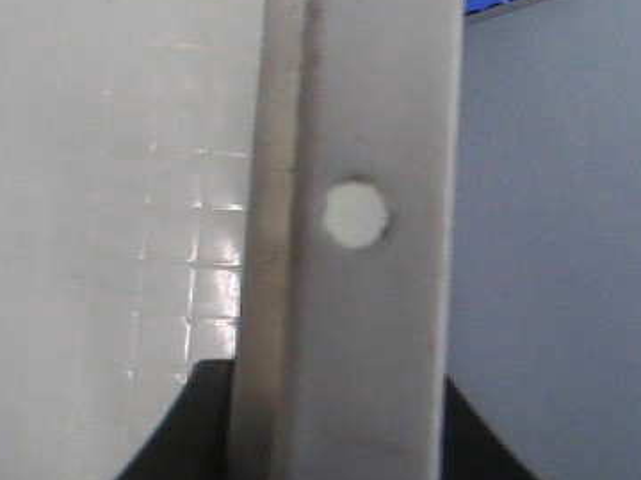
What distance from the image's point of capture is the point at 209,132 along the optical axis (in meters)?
0.40

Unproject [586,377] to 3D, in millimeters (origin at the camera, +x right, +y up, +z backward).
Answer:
(288, -149, -973)

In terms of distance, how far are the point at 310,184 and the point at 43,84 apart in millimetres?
352

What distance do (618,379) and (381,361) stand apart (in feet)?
3.14

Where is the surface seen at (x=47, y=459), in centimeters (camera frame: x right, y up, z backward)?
(-10.6, -8.5, -35.1)

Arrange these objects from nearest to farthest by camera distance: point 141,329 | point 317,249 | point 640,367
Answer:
point 317,249
point 141,329
point 640,367

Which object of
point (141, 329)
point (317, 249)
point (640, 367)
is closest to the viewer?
point (317, 249)

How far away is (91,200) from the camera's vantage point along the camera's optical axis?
388mm

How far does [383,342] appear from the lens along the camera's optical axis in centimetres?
7.6

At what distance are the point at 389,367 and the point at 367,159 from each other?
0.02 meters

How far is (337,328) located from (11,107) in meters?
0.36

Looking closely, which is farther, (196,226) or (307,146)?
(196,226)

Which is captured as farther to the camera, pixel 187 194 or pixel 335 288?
pixel 187 194

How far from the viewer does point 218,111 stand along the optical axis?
400mm

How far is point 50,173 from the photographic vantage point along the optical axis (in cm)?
39.1

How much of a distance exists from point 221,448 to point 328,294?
0.087 feet

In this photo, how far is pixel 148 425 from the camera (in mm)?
353

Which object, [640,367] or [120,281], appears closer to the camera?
[120,281]

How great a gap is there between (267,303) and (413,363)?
1.4 cm

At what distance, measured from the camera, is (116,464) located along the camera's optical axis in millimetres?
345

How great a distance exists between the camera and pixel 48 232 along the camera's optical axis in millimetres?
389

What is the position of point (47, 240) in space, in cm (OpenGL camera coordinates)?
(-11.9, 0.0, -38.7)

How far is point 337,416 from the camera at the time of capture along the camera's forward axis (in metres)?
0.08
